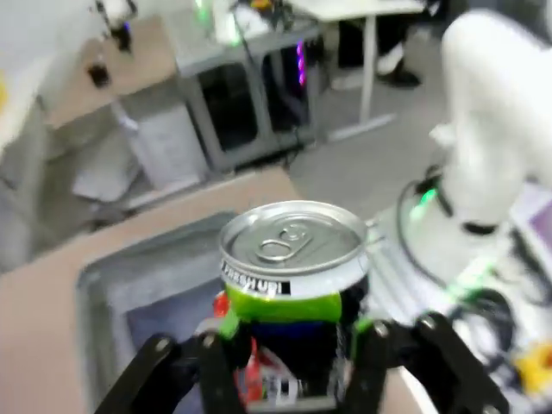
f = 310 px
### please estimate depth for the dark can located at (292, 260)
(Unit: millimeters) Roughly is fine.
~108 mm

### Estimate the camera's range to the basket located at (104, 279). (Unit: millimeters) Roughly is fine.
~337 mm

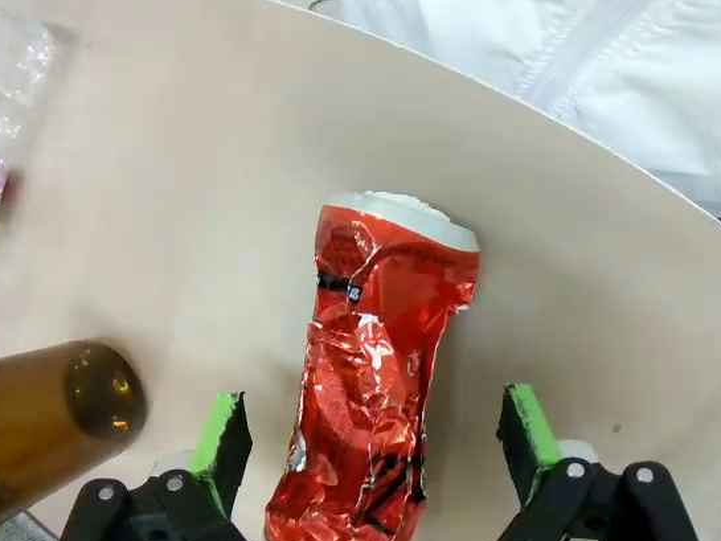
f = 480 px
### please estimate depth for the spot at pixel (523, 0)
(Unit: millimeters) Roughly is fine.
~164 mm

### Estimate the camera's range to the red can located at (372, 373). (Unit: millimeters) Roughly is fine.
~142 mm

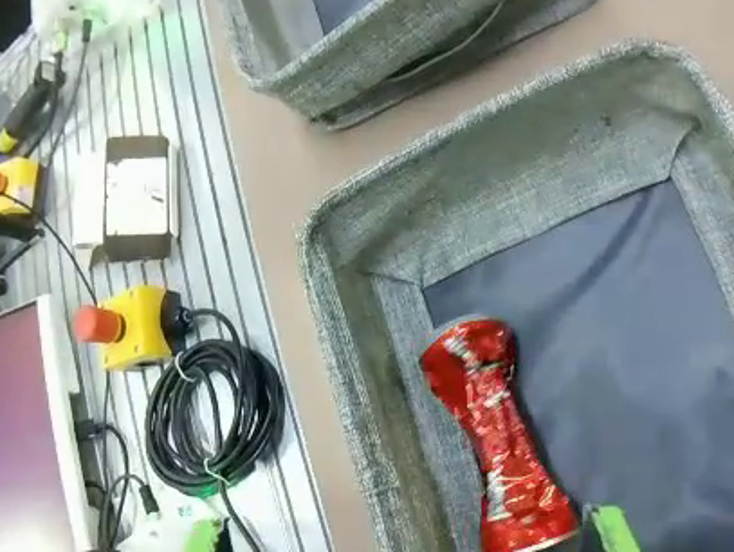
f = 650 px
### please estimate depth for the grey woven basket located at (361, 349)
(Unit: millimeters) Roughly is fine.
~347 mm

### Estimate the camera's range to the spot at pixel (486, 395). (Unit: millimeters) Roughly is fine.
~322 mm

